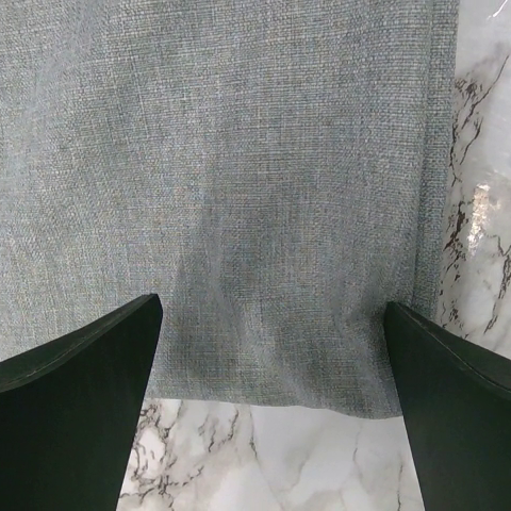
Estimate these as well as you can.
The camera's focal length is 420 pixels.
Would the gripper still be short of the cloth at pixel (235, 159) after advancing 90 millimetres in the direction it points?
no
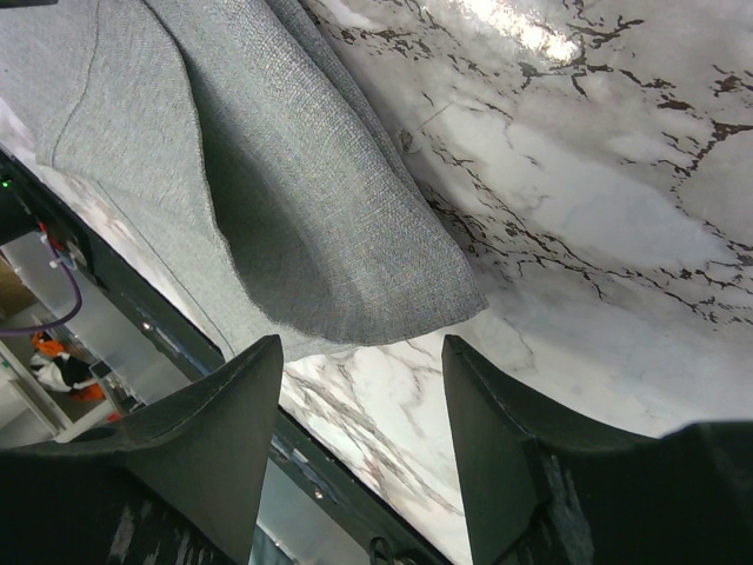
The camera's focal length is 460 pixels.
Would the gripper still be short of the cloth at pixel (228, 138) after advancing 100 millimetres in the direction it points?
no
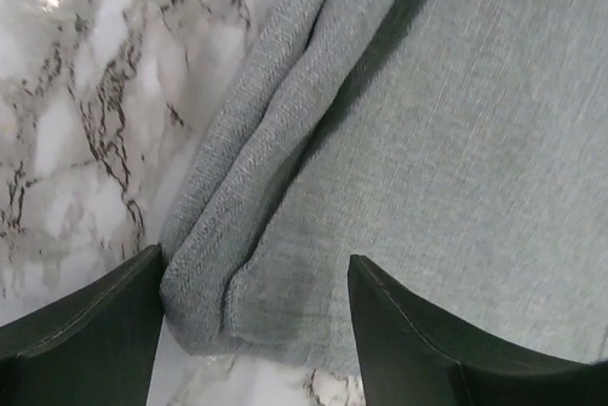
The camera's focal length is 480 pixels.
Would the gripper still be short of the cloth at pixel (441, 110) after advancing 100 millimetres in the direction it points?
no
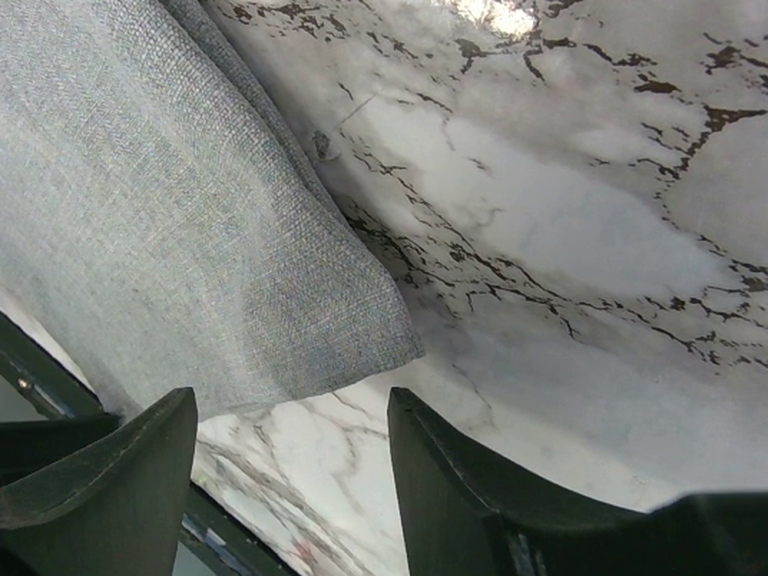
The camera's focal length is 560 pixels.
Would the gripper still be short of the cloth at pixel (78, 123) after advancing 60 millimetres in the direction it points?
yes
